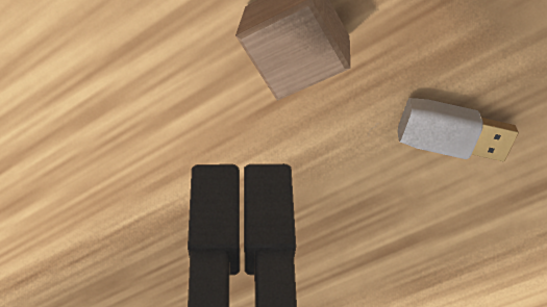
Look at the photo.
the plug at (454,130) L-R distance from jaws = 0.066 m to the right
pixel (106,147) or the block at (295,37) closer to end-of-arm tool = the block at (295,37)
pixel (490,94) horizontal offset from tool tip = 0.079 m to the right
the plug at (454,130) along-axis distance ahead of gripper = 0.042 m
